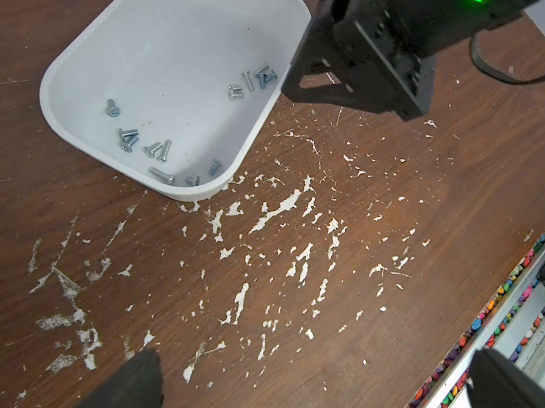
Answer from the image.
For the fingertips to be even with the white storage box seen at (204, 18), the arm must advance 36 cm.
You point straight at the white storage box after moving 13 cm to the left and 8 cm up.
